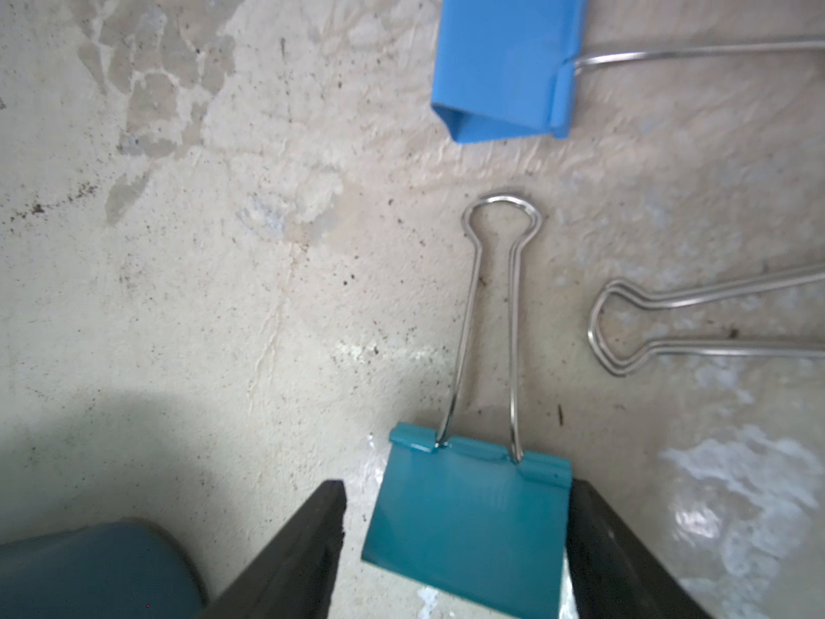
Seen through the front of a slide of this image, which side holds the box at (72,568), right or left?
Left.

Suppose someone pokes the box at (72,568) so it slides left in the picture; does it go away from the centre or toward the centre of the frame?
Away from the centre.

